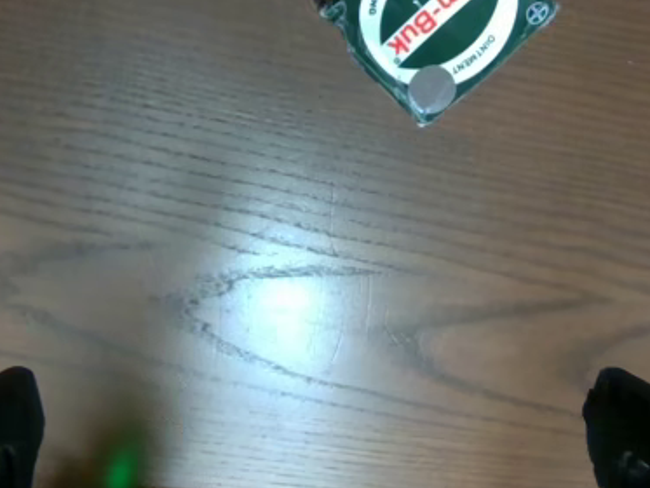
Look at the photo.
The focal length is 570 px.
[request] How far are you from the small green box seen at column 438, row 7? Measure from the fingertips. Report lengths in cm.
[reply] Around 15.1 cm, I'd say.
